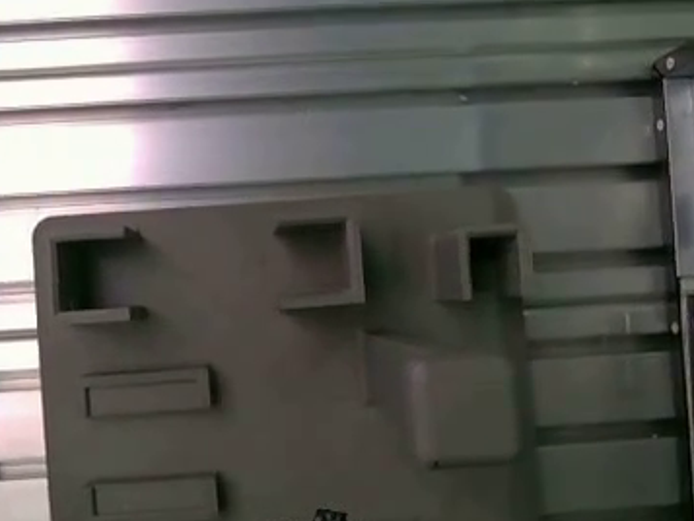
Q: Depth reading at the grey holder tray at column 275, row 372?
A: 13.4 inches
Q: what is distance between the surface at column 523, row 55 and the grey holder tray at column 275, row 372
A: 7.3 inches
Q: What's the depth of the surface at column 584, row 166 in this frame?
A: 14.6 inches
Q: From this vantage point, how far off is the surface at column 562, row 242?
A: 14.5 inches
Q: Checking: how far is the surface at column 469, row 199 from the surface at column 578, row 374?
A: 3.7 inches
